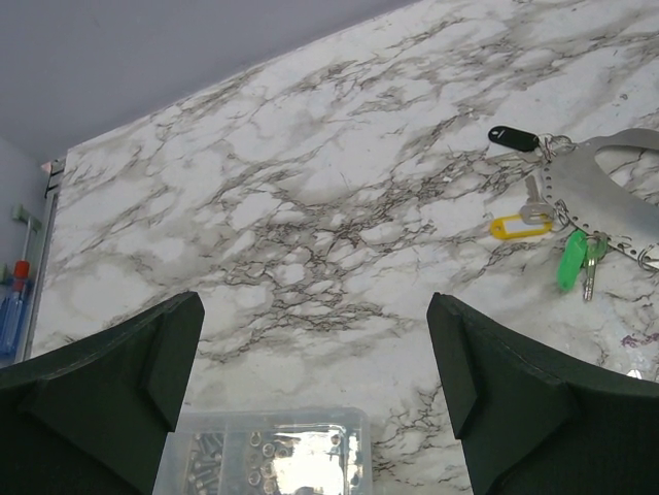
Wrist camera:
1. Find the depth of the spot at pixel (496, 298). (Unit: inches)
Looks like 12.5 inches.
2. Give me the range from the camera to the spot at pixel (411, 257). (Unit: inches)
The depth is 14.0 inches.
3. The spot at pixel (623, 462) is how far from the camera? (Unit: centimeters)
Somewhere near 5.6 centimeters.
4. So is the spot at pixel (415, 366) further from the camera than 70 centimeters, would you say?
No
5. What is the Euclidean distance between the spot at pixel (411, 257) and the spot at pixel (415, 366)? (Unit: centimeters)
It comes to 9.6 centimeters.
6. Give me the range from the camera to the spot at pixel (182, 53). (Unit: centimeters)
54.7 centimeters.
